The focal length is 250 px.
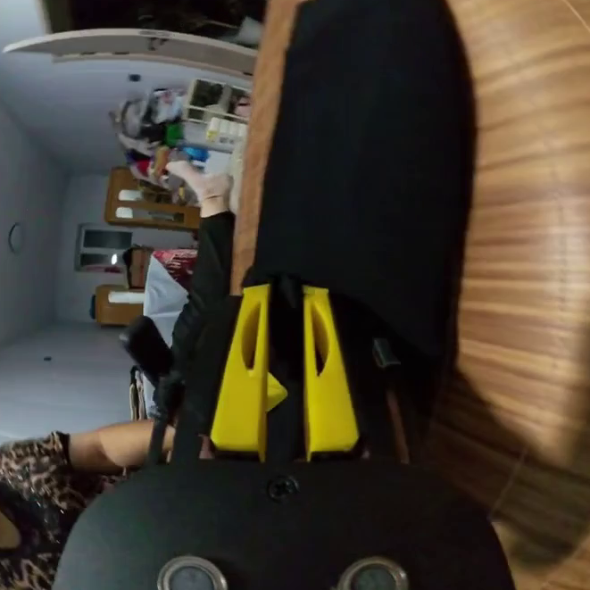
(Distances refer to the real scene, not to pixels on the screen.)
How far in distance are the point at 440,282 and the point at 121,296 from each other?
4784 millimetres

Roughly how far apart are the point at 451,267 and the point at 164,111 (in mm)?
2805

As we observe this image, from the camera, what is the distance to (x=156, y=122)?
1.937 meters

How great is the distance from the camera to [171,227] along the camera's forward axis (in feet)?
14.241

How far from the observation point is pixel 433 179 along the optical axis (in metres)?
0.135

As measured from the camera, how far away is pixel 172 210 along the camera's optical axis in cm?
414.4

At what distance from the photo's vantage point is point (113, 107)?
6.550 ft

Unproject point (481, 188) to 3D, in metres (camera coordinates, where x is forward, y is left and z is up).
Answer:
(0.123, -0.116, 0.066)

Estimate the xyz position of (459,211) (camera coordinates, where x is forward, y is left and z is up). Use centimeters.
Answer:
(13.3, -10.3, 5.2)

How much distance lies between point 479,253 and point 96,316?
16.932ft

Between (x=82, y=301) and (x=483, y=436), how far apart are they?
19.095 feet

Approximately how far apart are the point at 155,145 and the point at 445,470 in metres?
3.122

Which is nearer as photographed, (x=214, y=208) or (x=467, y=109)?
(x=467, y=109)

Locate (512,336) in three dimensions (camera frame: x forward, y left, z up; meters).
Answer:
(0.108, -0.122, -0.022)

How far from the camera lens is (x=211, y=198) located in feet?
2.595

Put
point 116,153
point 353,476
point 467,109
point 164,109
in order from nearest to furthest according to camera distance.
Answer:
1. point 353,476
2. point 467,109
3. point 164,109
4. point 116,153

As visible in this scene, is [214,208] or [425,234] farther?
[214,208]

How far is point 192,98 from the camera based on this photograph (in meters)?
1.832

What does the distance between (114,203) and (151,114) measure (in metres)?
2.484

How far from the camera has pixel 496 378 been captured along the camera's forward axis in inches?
4.47

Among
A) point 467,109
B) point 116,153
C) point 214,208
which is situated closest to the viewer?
point 467,109

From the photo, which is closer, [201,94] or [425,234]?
[425,234]

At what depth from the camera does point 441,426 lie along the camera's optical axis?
14.2 centimetres
